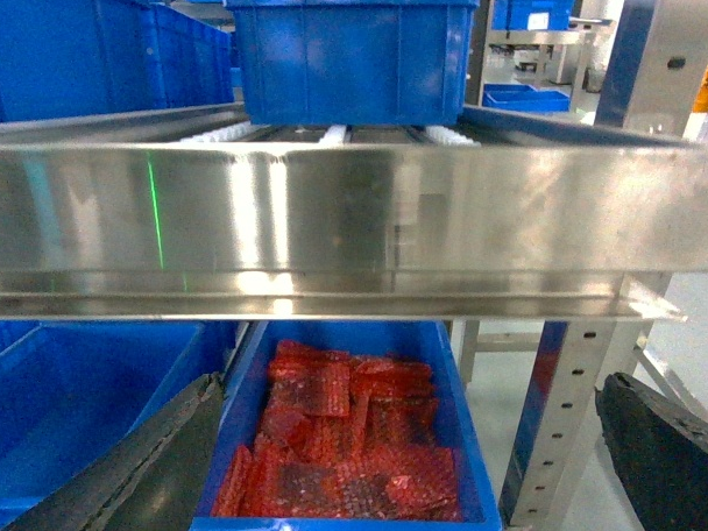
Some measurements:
Is it the spot at (124, 444) or the perforated rack post located at (567, 412) that's closer to the camera?
Options: the spot at (124, 444) | the perforated rack post located at (567, 412)
the spot at (124, 444)
For this image, is the spot at (347, 418) less than 2000 mm away from the camera?
Options: No | Yes
Yes
How far does the camera sit from the spot at (356, 212)?
Options: 1137 mm | 688 mm | 416 mm | 252 mm
252 mm
Please tell me the depth of the spot at (32, 338) as seen from the camera.
Options: 482 mm | 853 mm
853 mm
Compute the depth of the spot at (406, 452) in camera coordinates.
Options: 649 mm | 1397 mm
649 mm
depth of the spot at (135, 473)
Options: 289 mm | 34 mm | 70 mm | 142 mm
70 mm
